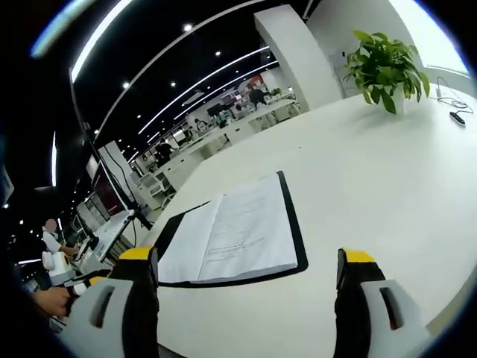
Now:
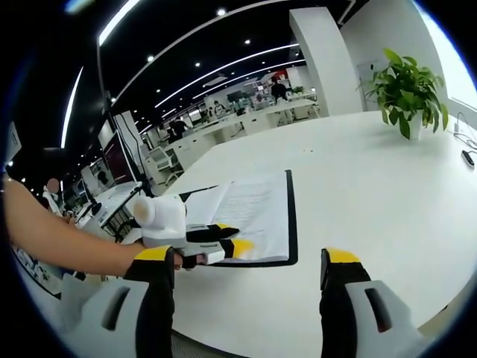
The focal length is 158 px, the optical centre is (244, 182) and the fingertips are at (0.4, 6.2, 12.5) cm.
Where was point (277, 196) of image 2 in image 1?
[273, 201]
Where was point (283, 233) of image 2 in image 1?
[287, 239]
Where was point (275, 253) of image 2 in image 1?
[283, 262]
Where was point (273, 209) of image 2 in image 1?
[271, 215]
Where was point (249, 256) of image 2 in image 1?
[254, 269]
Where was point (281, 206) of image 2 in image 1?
[279, 211]
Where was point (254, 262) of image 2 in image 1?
[262, 275]
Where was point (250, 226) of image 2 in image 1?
[250, 237]
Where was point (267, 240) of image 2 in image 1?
[270, 249]
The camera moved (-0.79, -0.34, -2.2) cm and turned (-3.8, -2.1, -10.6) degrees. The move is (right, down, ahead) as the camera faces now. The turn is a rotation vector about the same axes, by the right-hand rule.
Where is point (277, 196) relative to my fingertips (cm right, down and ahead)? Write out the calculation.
In image 1: (273, 201)
Lens distortion: small
Without the rotation = (273, 201) rotated by (3.8, 2.1, 10.6) degrees = (276, 196)
Shift in x = 276 - 277 = -1 px, too small to triangulate
Depth ≈ 37.6 cm
Right of the camera ≈ 8.0 cm
Down from the camera ≈ 3.4 cm
Offset = (right, down, depth) - fingertips = (8.0, 3.4, 37.6) - (0.4, 6.2, 12.5) = (7.6, -2.8, 25.1) cm
Would closing now pinch that exact spot? no
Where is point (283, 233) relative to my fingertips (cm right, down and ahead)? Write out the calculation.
In image 1: (287, 239)
Lens distortion: small
Without the rotation = (287, 239) rotated by (3.8, 2.1, 10.6) degrees = (282, 235)
Shift in y = 235 - 233 = 2 px, too small to triangulate
Depth ≈ 26.8 cm
Right of the camera ≈ 7.0 cm
Down from the camera ≈ 9.3 cm
Offset = (right, down, depth) - fingertips = (7.0, 9.3, 26.8) - (0.4, 6.2, 12.5) = (6.6, 3.1, 14.3) cm
Would closing now pinch that exact spot? no
